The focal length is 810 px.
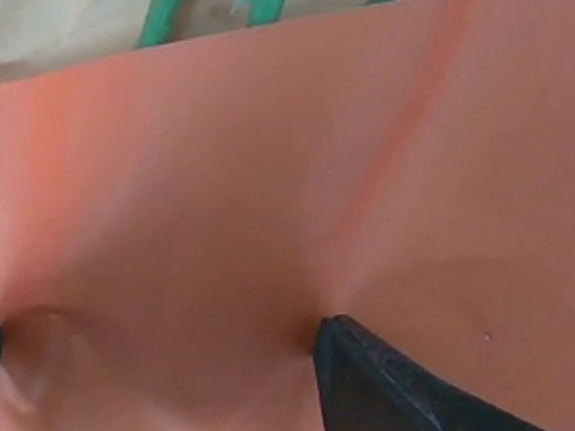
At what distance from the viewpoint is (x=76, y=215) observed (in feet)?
0.474

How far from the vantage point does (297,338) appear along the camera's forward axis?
15.1 cm

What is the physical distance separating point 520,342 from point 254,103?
6.3cm

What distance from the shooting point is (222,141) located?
0.464 feet

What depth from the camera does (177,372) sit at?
15.4 centimetres

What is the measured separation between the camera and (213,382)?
0.508 ft

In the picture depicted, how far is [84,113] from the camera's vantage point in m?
0.142

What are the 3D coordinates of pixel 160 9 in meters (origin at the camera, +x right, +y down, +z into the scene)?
(-0.022, -0.036, 0.140)

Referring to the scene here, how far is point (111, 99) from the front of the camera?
0.462ft

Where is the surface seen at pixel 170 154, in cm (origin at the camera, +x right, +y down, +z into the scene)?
(-2.1, -1.1, 14.2)

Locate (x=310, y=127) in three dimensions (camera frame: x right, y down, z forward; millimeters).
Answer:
(3, -15, 141)

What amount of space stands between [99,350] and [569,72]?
0.315 ft

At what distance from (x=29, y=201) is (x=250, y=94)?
0.046 meters

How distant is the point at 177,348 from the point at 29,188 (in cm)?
4.1

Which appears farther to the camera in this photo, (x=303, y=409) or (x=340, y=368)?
(x=303, y=409)

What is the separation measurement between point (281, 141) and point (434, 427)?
0.063m

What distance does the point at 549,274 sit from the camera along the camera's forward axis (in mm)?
146

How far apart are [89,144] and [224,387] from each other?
2.10 inches

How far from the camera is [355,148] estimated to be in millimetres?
142
